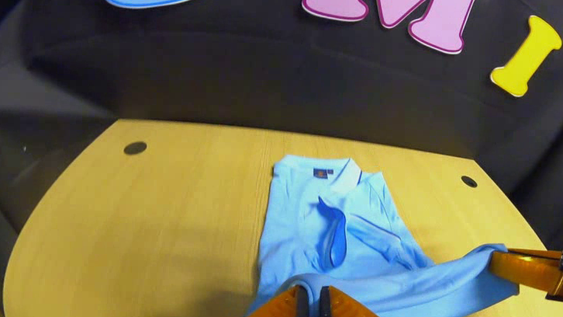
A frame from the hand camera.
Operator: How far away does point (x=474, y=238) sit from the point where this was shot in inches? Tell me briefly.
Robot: Around 13.7 inches.
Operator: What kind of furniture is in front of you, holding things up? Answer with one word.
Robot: Table
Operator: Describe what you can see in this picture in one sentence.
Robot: A light blue shirt lies partly folded while an orange gripper at the right holds part of it, with a dark backdrop behind bearing colourful cut-out letters.
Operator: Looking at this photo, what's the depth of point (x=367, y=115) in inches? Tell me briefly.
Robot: Close to 21.4 inches.
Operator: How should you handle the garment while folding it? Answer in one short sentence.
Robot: Grip it gently by an edge and move slowly so that it doesn't bunch up or slide.
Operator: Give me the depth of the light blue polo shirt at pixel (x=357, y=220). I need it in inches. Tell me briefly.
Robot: 13.9 inches.
